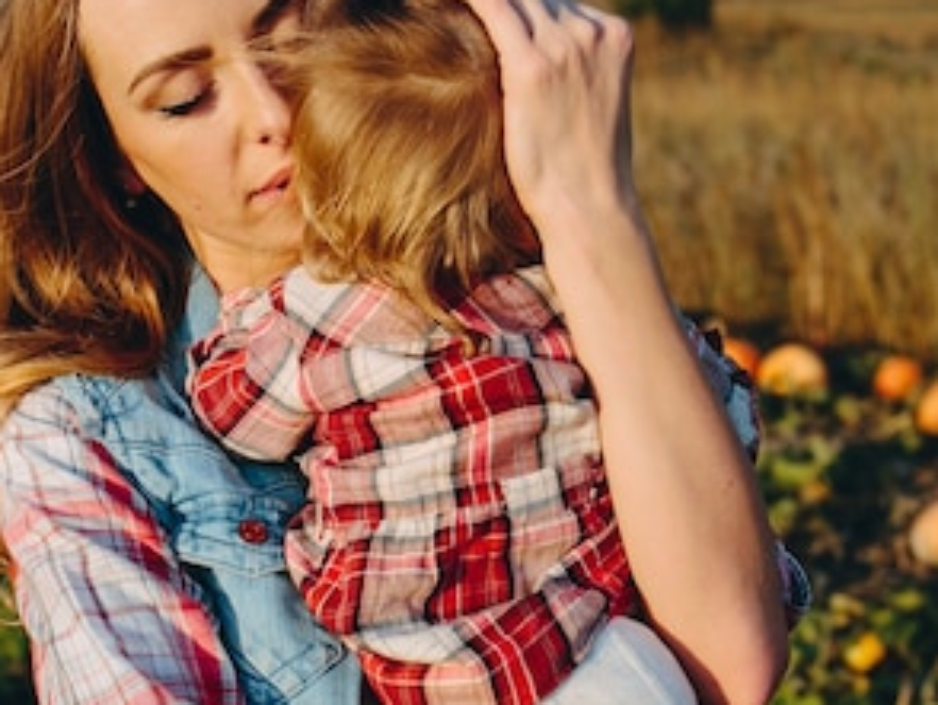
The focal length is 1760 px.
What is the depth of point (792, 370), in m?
6.137
